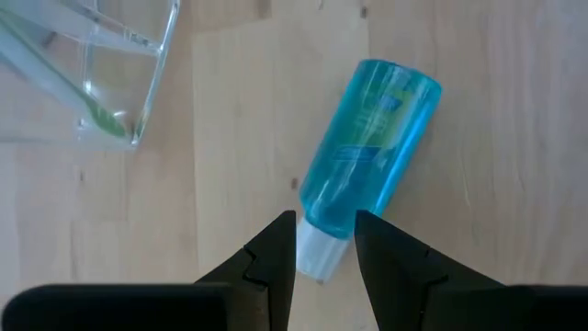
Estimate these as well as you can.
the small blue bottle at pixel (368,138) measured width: 1.4 in
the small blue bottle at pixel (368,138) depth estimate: 4.4 in
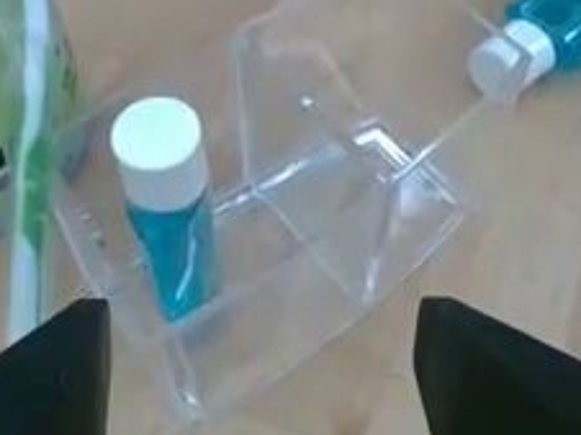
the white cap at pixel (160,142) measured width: 0.8 in
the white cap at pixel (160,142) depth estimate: 7.8 in
